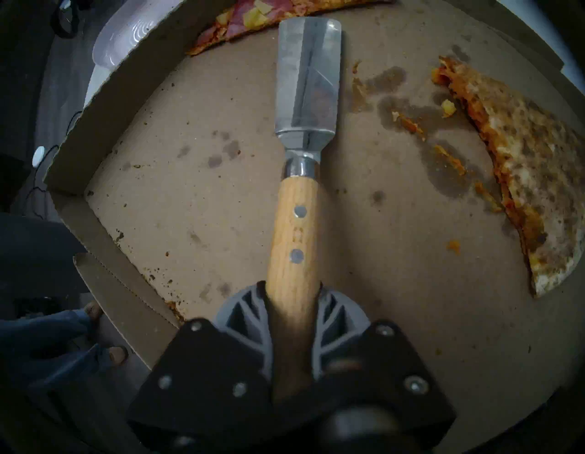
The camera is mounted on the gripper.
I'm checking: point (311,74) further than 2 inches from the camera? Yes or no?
Yes.
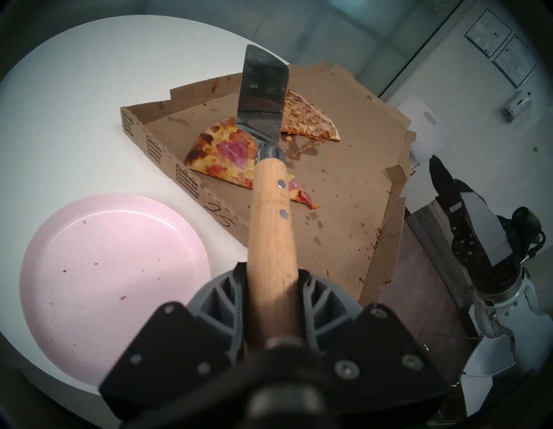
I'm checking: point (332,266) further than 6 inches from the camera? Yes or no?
Yes.
